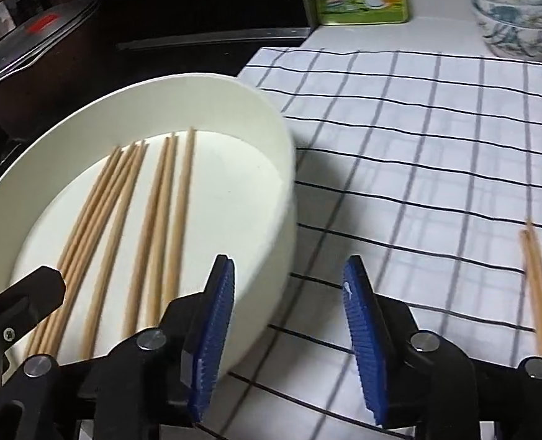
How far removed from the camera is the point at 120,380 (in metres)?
0.068

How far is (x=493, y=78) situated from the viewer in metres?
0.306

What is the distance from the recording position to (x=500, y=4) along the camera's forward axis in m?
0.279

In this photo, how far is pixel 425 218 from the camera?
250 mm

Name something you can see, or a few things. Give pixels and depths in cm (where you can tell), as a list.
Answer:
- checked cloth (472,143): 27.8 cm
- plate (279,192)

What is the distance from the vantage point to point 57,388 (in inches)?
2.58

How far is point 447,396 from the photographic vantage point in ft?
0.202

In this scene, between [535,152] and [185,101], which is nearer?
[535,152]

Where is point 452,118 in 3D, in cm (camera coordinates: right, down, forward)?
(16.0, -8.7, 30.1)

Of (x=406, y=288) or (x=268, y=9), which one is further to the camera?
(x=268, y=9)

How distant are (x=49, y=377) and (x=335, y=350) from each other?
17.2 centimetres

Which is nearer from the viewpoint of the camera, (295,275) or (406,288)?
(406,288)

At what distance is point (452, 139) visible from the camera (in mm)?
287

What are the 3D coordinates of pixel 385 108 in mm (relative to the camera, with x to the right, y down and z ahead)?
(106, -101, 330)

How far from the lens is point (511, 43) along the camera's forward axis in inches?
11.92

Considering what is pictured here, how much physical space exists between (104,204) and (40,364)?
26.1 cm

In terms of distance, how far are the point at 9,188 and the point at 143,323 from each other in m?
0.202
